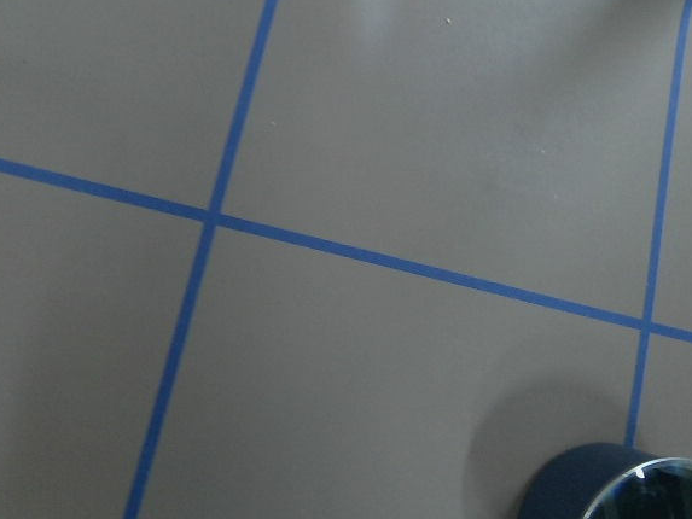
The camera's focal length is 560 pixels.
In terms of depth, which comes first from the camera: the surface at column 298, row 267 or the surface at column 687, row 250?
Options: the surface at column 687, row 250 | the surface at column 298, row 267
the surface at column 298, row 267
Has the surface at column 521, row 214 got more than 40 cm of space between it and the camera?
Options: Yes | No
Yes
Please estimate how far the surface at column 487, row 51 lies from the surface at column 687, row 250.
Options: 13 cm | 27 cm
27 cm
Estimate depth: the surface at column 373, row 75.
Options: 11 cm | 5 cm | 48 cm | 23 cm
48 cm
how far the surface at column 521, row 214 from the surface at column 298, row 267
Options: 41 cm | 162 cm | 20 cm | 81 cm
20 cm
